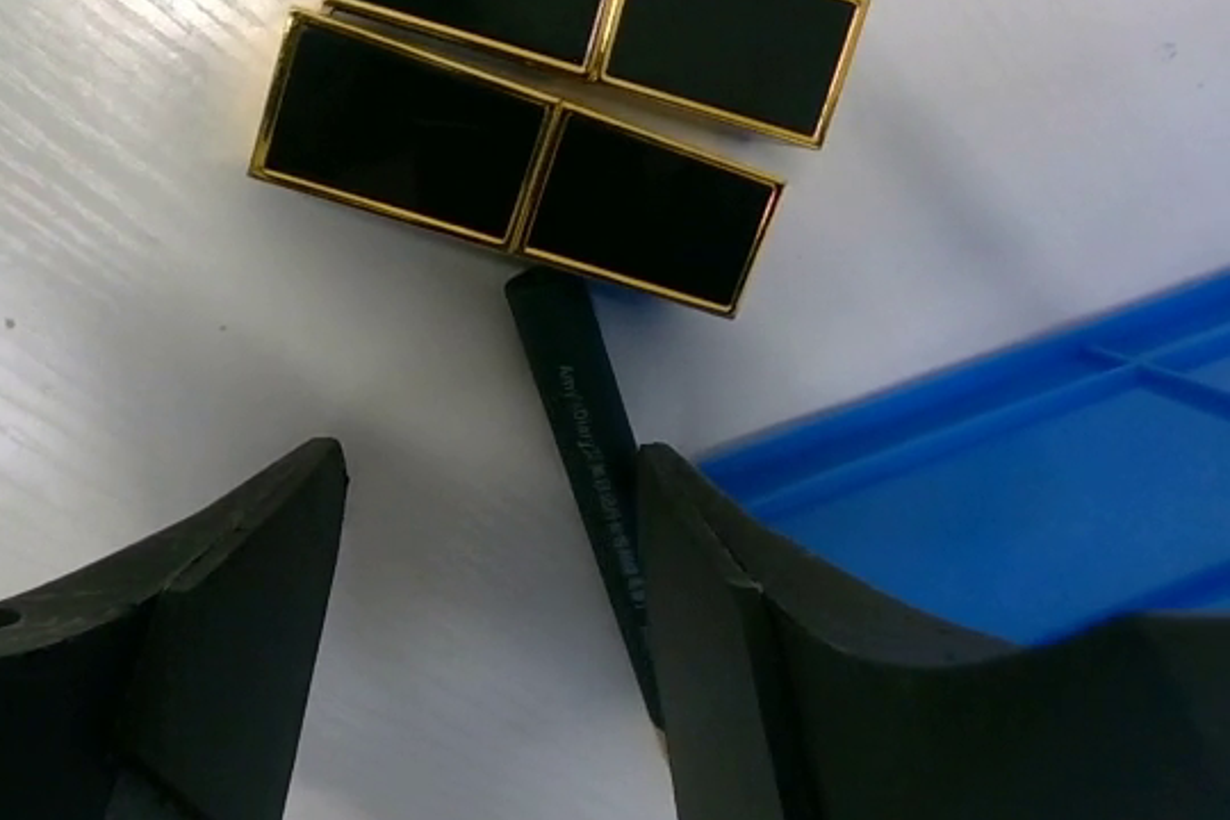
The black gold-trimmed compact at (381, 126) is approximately 21 millimeters in width.
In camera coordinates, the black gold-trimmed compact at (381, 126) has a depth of 117 millimeters.
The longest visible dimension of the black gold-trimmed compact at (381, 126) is 72 millimeters.
